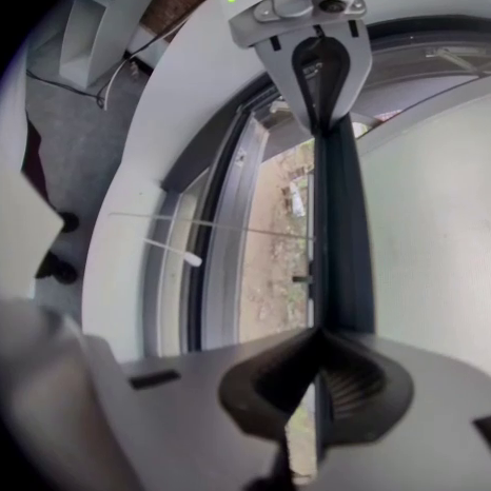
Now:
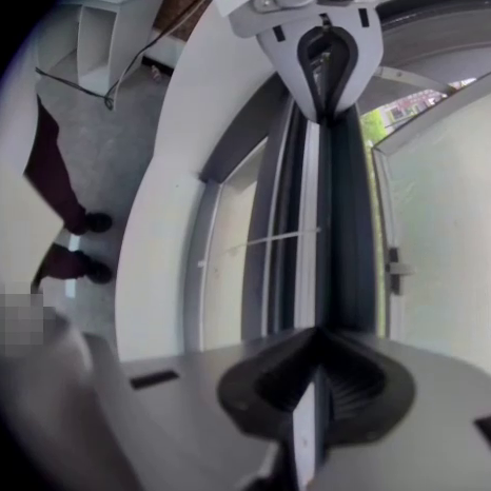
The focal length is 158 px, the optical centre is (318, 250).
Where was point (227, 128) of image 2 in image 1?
[186, 146]
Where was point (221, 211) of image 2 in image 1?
[180, 219]
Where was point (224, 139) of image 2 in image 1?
[184, 156]
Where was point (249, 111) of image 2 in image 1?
[203, 135]
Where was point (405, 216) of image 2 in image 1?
hidden
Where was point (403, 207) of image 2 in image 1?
hidden
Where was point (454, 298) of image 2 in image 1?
hidden
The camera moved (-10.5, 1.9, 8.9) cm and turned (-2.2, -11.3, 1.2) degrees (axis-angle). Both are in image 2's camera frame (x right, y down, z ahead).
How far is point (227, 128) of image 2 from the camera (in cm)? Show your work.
Same point in image 1: (186, 146)
Lens distortion: too large to triangulate
Depth: about 43.8 cm
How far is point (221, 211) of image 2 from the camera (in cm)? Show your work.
Same point in image 1: (180, 219)
Lens distortion: too large to triangulate
Depth: about 70.0 cm
